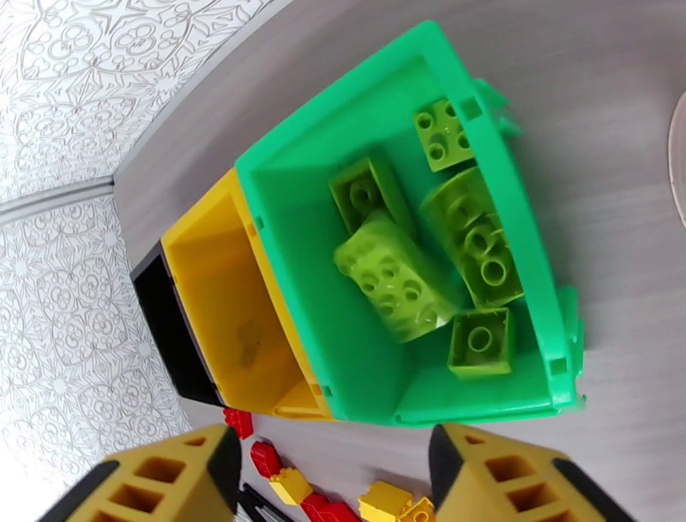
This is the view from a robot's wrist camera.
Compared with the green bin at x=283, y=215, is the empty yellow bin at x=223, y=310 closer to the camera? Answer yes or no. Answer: No
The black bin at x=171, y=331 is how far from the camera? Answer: Roughly 34.2cm
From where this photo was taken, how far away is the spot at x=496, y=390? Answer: Roughly 16.2cm
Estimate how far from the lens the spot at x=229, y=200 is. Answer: Roughly 19.8cm
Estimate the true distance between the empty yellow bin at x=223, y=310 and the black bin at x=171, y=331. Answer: Roughly 11.8cm
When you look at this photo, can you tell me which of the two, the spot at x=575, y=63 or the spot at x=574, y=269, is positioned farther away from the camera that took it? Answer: The spot at x=574, y=269
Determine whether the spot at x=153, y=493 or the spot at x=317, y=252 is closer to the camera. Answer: The spot at x=153, y=493
